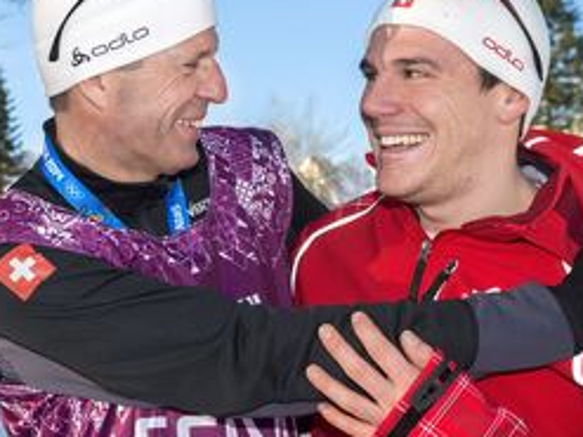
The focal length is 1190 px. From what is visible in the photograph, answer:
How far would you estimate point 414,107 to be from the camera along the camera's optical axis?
2215mm

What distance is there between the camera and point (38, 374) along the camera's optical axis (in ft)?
6.87

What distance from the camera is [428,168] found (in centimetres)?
219

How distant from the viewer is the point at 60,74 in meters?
2.40

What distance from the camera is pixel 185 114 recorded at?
237 cm

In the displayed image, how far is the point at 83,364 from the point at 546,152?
3.10 feet

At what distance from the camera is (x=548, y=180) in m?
2.18

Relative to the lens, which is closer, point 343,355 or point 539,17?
point 343,355

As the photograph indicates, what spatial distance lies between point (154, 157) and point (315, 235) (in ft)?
1.22

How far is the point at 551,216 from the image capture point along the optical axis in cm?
212

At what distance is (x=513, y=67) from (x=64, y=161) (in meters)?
0.87

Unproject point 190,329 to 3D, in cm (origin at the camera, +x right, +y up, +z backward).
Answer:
(-17, -19, -201)

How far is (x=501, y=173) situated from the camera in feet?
7.44

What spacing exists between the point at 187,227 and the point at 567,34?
4393cm

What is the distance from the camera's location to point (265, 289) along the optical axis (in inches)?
93.8

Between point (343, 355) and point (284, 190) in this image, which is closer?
point (343, 355)

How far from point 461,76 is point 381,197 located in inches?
11.3

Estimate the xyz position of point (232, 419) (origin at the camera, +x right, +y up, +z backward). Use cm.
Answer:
(-11, -37, -221)

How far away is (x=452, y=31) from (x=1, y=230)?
90 cm

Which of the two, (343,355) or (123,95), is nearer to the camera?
(343,355)

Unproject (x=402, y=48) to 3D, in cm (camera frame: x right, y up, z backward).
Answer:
(20, 31, -224)
